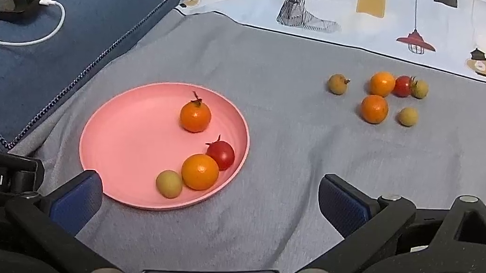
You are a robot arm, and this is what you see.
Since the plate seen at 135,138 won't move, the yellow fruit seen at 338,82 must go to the left in the image to meet it.
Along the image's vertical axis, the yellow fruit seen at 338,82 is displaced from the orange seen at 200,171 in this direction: up.
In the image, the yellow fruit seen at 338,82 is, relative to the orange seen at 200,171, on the right.
